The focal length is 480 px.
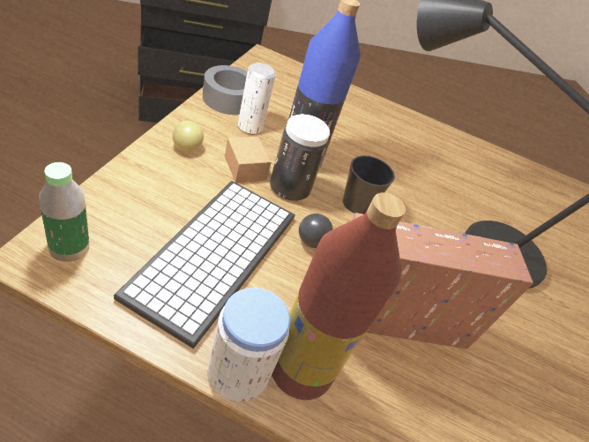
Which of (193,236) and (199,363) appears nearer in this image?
(199,363)

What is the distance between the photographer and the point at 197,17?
2052mm

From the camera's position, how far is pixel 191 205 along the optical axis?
0.797 m

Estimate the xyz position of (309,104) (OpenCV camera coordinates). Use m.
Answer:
(0.026, -0.200, 0.826)

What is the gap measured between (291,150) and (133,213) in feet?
0.895

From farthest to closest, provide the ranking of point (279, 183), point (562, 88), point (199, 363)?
point (279, 183)
point (562, 88)
point (199, 363)

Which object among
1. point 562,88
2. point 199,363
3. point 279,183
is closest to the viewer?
point 199,363

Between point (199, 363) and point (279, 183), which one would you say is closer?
point (199, 363)

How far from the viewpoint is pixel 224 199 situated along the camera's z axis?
800 millimetres

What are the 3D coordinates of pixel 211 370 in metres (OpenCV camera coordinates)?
(-0.101, 0.180, 0.576)

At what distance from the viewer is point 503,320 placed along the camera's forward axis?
78.8cm

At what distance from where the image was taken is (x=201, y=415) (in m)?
1.401

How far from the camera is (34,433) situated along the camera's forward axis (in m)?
1.260

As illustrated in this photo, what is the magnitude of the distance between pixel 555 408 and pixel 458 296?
9.35 inches

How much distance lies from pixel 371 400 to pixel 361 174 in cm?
41.1

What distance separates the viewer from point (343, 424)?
0.602 metres

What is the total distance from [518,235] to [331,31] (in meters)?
0.516

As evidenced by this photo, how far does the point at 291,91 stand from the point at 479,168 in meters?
0.460

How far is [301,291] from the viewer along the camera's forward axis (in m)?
0.517

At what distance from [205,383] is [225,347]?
0.363 feet

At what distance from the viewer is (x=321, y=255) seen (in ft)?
1.529

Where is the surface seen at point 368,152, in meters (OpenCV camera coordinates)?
(0.156, -0.146, 1.025)
